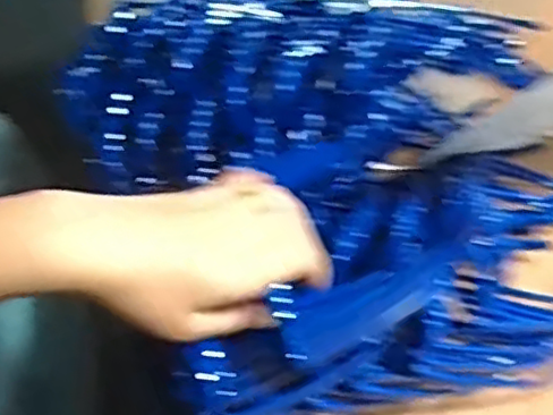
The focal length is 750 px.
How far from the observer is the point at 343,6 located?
56.1 centimetres

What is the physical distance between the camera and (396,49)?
540 millimetres

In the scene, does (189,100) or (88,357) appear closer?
(189,100)

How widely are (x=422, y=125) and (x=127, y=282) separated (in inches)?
12.06

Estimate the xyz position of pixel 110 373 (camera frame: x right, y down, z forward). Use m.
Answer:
(-0.147, 0.147, 0.666)

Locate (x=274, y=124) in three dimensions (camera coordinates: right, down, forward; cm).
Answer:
(-0.1, -6.0, 54.5)

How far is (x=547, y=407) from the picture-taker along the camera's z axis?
1.437 ft

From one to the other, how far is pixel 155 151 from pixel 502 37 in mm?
273

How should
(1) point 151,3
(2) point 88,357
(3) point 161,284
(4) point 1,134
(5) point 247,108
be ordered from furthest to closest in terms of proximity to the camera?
(4) point 1,134 → (2) point 88,357 → (1) point 151,3 → (5) point 247,108 → (3) point 161,284

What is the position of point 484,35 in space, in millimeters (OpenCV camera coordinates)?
(155, -128, 558)

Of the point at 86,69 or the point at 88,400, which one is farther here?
the point at 88,400

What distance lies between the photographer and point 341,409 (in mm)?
417

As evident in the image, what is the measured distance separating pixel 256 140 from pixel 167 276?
0.740 ft

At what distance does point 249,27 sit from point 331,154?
13.3 cm

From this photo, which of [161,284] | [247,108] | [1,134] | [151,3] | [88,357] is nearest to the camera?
[161,284]

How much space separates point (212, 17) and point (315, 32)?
79mm

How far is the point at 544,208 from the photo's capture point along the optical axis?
0.528m

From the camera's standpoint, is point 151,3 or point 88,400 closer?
point 151,3

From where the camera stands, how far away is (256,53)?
0.553 metres

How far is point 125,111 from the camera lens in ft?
1.905

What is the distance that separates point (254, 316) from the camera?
380mm

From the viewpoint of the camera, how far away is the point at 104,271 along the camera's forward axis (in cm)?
32.3

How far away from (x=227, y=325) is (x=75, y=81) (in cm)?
29.1
